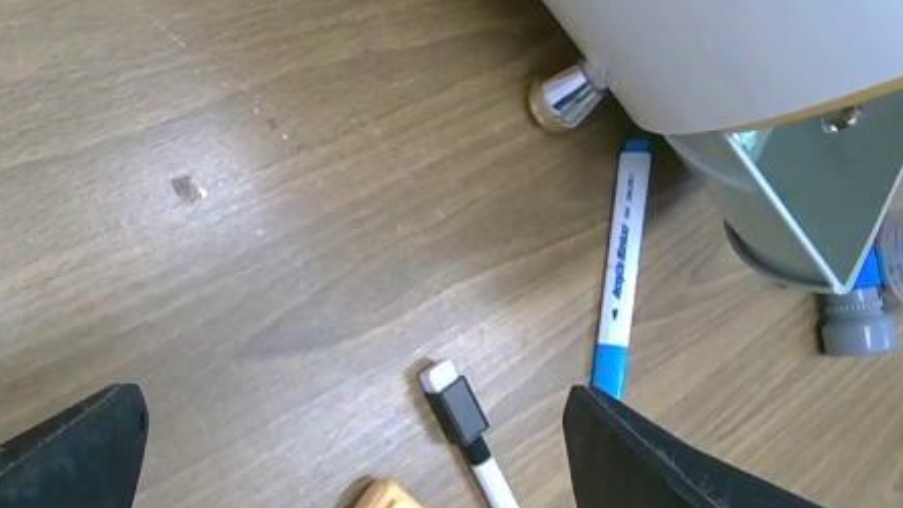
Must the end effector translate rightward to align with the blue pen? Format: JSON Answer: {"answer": true}
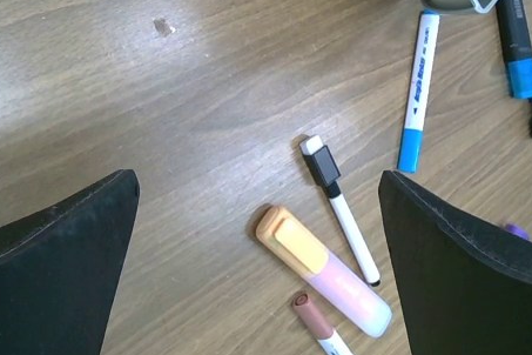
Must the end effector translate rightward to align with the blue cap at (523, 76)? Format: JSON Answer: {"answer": true}
